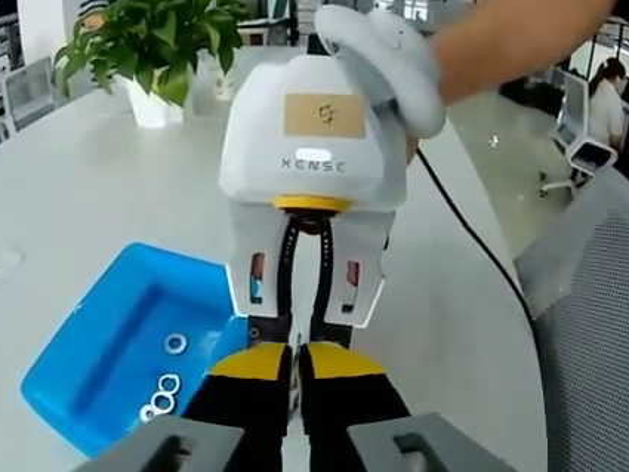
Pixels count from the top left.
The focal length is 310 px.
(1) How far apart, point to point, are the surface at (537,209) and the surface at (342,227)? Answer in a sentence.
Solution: The distance is about 2.305 m.
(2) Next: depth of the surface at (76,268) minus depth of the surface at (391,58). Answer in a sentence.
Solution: The gap is 0.183 m.
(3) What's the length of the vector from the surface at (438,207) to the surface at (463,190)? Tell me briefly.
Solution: Straight line: 0.077 m.
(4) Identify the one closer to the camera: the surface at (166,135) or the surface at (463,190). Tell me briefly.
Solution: Going with the surface at (463,190).
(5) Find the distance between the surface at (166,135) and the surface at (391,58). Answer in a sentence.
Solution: My estimate is 0.556 m.
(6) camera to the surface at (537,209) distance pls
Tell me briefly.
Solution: Close to 1.820 m.
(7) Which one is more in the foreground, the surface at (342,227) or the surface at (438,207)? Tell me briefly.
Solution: Should be the surface at (342,227).
